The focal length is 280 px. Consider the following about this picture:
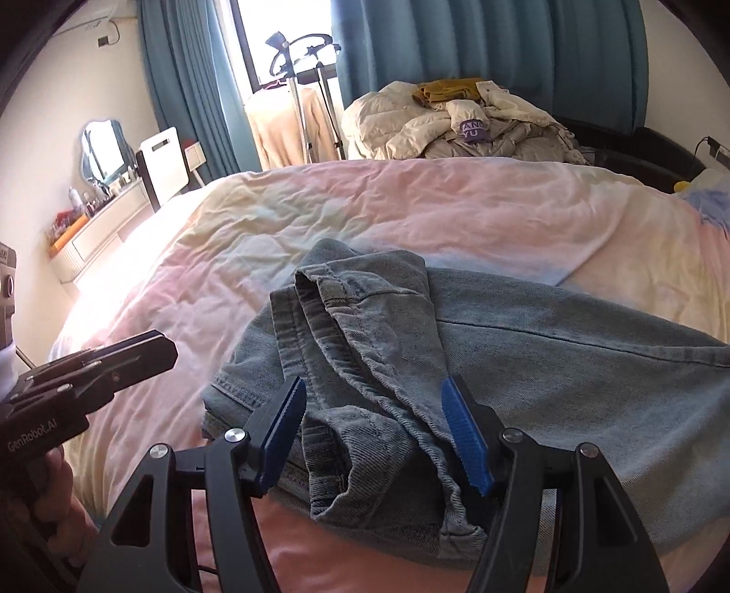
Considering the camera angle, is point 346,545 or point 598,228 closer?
point 346,545

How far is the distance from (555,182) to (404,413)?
0.46 m

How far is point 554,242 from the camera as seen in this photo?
0.956ft

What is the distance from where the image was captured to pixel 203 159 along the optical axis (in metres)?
1.39

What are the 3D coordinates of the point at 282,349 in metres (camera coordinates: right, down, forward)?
(-0.062, 0.030, 0.187)

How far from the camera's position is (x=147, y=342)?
108mm

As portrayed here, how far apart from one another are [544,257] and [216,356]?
379 mm

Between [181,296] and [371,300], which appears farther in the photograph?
[181,296]

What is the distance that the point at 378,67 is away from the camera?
99.0cm

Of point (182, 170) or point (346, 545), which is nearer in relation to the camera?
point (346, 545)

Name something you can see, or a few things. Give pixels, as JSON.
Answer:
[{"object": "white dressing table", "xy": [96, 219]}]

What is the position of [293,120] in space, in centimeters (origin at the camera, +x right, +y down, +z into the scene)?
(-37.6, -89.8, 109.5)

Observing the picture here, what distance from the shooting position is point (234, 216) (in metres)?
0.45

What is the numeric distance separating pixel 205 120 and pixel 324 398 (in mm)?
1885

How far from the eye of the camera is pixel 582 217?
0.30 metres

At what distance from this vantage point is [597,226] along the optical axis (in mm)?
291

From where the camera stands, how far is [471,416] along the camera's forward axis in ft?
0.28

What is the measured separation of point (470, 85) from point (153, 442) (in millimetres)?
1277
